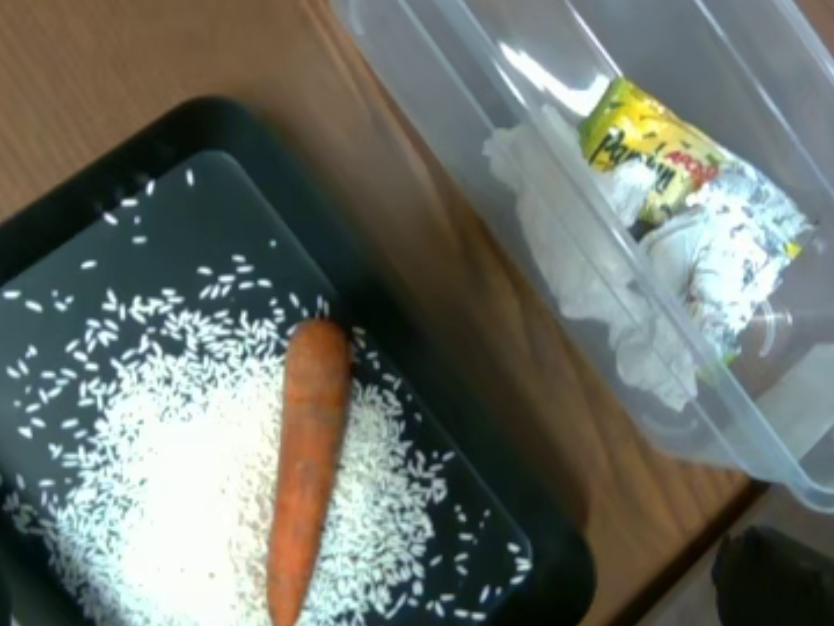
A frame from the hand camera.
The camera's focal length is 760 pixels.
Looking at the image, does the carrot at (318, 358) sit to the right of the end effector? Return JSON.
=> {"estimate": false}
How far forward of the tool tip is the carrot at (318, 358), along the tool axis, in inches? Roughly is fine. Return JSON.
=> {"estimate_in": 8}
